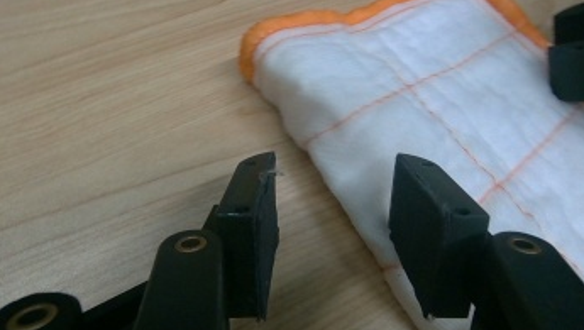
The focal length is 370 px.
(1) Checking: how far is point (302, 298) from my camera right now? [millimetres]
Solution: roughly 105 millimetres
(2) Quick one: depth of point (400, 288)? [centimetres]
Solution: roughly 10.6 centimetres
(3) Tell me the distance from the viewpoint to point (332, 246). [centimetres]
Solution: roughly 11.4 centimetres
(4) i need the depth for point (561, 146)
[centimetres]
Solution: roughly 13.7 centimetres
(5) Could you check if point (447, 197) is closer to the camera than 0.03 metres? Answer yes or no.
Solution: no
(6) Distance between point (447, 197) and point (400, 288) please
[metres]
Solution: roughly 0.044 metres
